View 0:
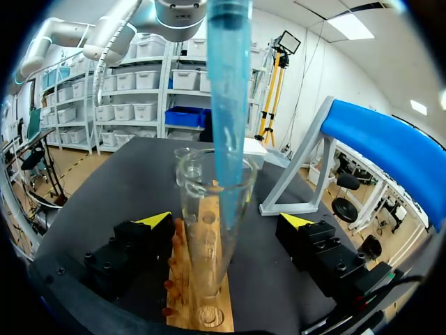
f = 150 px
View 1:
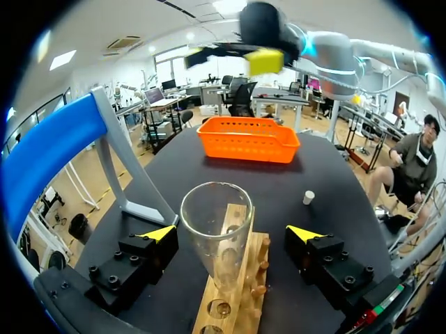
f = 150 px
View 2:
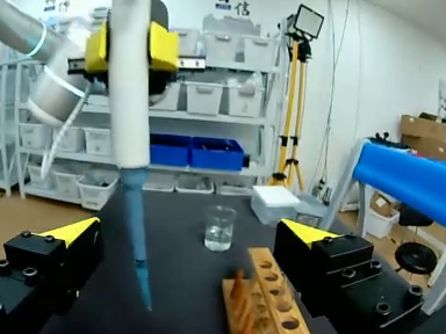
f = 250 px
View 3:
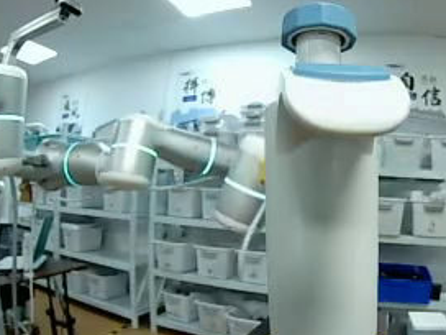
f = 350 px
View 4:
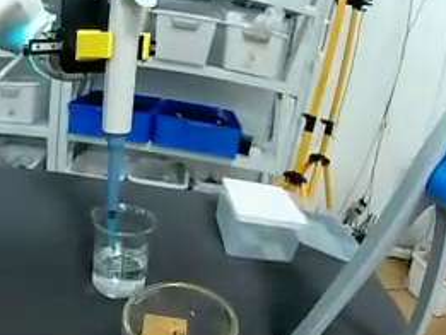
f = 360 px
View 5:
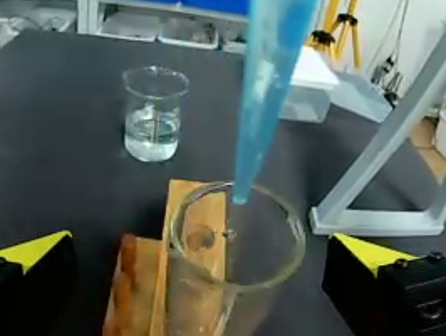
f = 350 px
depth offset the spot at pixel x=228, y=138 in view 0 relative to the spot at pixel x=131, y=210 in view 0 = -0.18 m
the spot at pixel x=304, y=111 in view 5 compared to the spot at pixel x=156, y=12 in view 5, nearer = The spot at pixel x=304, y=111 in view 5
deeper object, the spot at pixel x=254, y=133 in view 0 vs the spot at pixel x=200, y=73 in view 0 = The spot at pixel x=254, y=133 in view 0
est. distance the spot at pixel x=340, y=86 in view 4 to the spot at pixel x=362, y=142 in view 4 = 0.67 m
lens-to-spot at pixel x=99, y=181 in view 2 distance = 2.00 m
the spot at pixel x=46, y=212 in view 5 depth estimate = 0.29 m
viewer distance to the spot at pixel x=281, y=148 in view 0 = 2.53 m
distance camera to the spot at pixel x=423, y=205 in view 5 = 0.39 m
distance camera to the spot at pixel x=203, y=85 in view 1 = 3.64 m
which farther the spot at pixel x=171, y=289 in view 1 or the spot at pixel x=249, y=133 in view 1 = The spot at pixel x=249, y=133 in view 1
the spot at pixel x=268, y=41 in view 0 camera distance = 1.65 m
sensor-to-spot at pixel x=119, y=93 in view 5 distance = 0.46 m
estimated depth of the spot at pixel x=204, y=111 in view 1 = 3.46 m
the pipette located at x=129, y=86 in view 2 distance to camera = 0.13 m
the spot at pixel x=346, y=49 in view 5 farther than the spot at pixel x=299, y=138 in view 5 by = 1.80 m
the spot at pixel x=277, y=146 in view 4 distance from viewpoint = 2.16 m
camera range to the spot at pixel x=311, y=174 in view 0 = 2.00 m
